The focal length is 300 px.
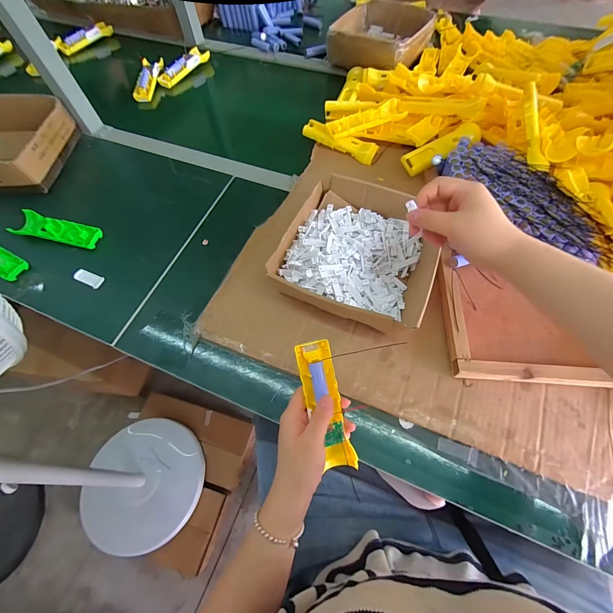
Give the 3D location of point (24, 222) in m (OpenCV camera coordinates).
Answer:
(-0.535, -0.159, 0.578)

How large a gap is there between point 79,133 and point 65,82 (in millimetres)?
96

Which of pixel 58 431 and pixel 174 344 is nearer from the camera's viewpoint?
pixel 174 344

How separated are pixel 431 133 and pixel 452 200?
35.1cm

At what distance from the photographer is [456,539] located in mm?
457

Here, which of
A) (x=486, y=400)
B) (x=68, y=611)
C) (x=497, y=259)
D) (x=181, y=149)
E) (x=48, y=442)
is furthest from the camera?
(x=48, y=442)

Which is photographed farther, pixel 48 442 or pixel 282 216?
pixel 48 442

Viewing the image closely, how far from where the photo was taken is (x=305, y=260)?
0.48 metres

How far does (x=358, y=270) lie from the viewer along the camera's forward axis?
476 mm

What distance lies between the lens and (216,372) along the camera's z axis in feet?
1.47

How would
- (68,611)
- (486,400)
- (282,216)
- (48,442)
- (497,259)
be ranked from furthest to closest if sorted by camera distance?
(48,442)
(68,611)
(282,216)
(486,400)
(497,259)

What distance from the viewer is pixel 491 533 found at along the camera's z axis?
1.539ft

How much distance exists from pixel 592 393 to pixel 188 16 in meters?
1.23

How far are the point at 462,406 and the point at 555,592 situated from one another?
282 mm

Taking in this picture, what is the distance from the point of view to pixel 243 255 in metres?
0.53

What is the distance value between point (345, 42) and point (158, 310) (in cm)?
75.0

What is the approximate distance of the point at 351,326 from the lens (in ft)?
1.52

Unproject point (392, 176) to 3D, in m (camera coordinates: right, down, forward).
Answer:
(0.173, -0.261, 0.611)

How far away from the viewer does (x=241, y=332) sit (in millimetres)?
475

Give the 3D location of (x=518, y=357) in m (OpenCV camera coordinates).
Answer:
(0.295, 0.071, 0.423)

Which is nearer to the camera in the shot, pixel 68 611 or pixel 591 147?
pixel 591 147

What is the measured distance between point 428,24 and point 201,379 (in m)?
0.98

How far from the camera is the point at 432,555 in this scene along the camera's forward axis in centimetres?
38.8
